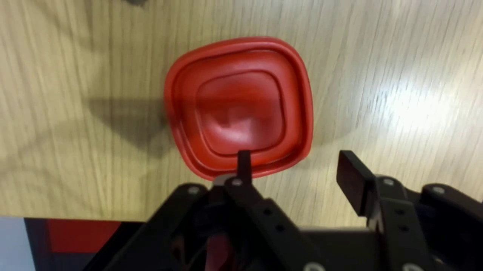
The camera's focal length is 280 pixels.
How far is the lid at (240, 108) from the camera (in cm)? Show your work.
Real size ~ 11.0 cm
Edges: (169, 122), (311, 95)
Size in pixels = sqrt((311 - 169)**2 + (122 - 95)**2) = 145 px
Distance from the camera = focal length * real size / size in pixels = 280 * 11.0 / 145 = 21.2 cm
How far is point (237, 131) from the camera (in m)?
0.219
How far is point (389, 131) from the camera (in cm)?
24.4
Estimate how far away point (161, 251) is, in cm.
8.4
